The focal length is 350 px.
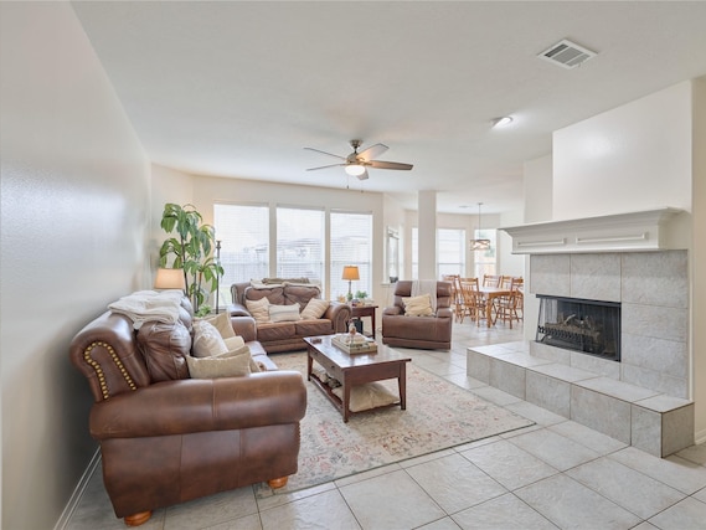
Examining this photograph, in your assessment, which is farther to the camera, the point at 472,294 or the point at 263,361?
the point at 472,294

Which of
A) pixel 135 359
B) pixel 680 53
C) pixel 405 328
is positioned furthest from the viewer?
pixel 405 328

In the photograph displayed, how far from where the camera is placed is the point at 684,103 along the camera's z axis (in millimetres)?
2567

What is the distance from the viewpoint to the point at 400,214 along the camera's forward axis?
8447 mm

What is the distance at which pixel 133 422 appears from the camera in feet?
5.58

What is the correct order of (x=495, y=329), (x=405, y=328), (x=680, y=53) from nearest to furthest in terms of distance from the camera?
(x=680, y=53), (x=405, y=328), (x=495, y=329)

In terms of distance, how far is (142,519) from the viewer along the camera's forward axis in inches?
71.1

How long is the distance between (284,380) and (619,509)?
6.45ft

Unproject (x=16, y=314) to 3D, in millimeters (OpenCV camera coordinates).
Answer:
(-1347, 199, 1424)

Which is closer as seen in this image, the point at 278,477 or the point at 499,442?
the point at 278,477

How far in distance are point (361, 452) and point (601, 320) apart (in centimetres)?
254

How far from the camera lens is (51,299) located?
1.75m

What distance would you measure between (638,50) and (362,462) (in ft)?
10.6

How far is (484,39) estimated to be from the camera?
6.93ft

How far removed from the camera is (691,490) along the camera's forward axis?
2008 millimetres

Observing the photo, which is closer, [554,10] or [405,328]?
[554,10]

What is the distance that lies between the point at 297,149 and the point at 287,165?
76 centimetres

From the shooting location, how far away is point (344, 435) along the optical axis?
2.69 meters

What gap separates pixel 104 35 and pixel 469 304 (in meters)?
6.97

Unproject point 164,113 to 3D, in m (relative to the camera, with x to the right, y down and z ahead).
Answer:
(-1.75, -1.41, 3.28)

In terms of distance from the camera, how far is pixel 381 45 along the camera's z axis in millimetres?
2194

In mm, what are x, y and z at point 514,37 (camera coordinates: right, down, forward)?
(979, -1375, 2090)

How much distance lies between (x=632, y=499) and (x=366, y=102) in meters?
3.27
